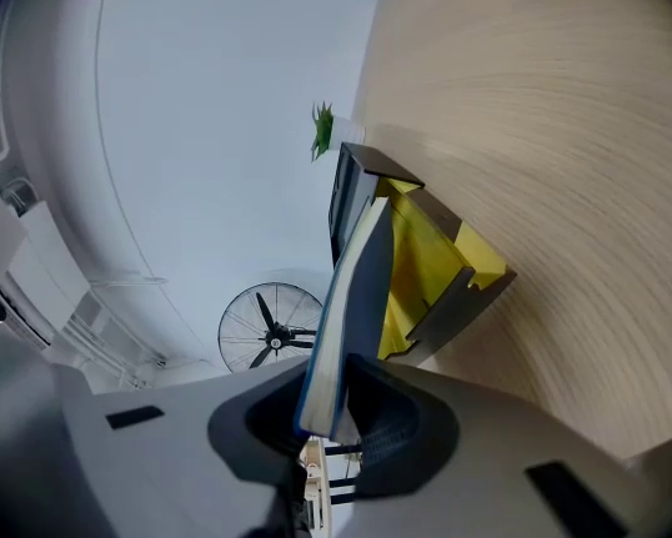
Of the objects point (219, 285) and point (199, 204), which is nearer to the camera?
point (199, 204)

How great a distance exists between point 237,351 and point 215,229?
78.4 cm

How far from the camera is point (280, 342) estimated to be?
3.732 ft

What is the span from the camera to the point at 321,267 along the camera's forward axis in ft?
4.130

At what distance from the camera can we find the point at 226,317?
3.583 feet

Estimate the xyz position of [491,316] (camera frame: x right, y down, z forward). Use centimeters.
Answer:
(11.7, 3.7, 11.6)

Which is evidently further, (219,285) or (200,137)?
(219,285)

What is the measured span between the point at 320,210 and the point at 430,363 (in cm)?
90.8

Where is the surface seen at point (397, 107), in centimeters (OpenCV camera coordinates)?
(11.1, -29.2, 26.7)

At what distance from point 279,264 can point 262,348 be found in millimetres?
580

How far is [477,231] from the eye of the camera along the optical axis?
133 millimetres

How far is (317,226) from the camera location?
1035 mm

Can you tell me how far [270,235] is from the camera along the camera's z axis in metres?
1.042

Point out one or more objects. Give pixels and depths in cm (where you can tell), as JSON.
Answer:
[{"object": "book", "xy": [347, 300]}, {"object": "yellow box", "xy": [429, 259], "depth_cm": 13.0}]

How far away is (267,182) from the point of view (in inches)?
32.82

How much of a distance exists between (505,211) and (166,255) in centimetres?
160.4

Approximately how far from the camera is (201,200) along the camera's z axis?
84.2 cm

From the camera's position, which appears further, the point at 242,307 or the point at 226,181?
the point at 242,307
